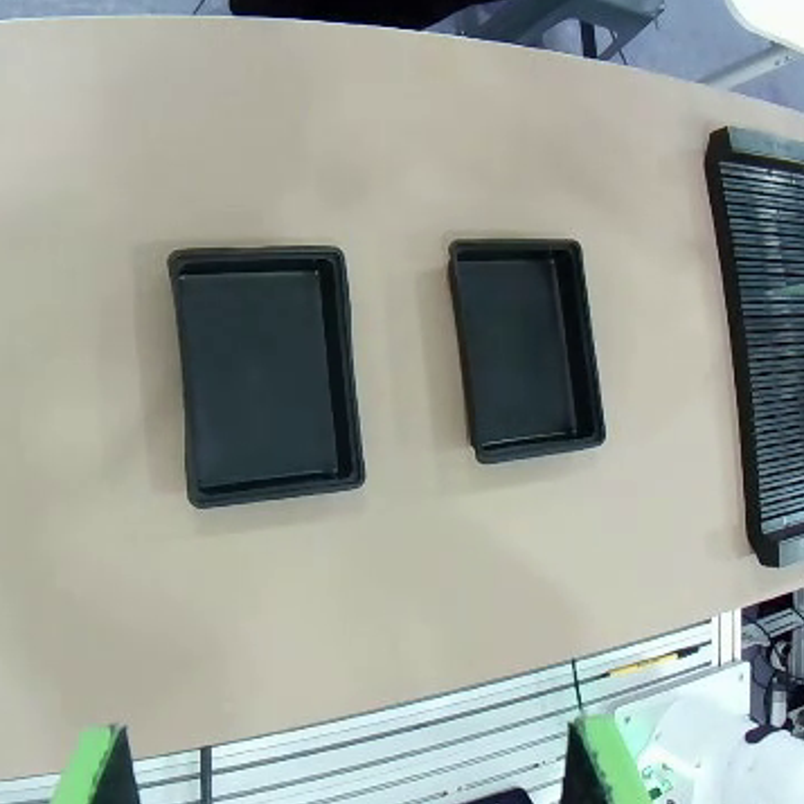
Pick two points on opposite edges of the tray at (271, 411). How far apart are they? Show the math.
Real size ≈ 13.1 cm
Edges: (183, 380), (351, 366)
Apparent size = √((351 - 183)² + (380 - 366)²) = 169 px
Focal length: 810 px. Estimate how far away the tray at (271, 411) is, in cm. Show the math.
Depth = focal length · real size / apparent size = 810 · 13.1 / 169 = 62.8 cm
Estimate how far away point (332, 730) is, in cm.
81.3
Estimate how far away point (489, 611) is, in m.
0.709
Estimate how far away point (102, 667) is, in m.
0.592
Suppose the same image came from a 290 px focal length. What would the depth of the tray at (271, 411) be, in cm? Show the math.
Depth = focal length · real size / apparent size = 290 · 13.1 / 169 = 22.5 cm
